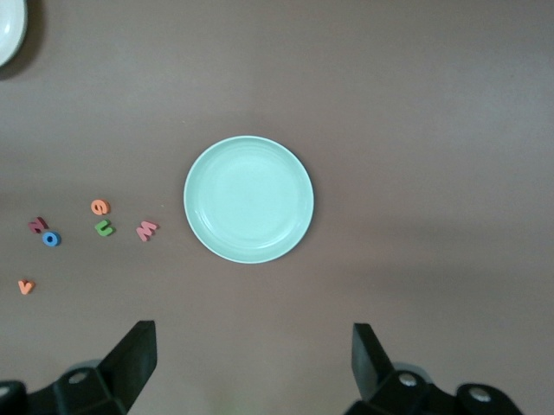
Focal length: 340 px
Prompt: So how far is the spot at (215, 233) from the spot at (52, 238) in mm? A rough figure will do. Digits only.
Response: 286

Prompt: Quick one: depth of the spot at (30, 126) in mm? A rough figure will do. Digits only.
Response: 533

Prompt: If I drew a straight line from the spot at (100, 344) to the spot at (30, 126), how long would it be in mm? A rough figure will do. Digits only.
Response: 396

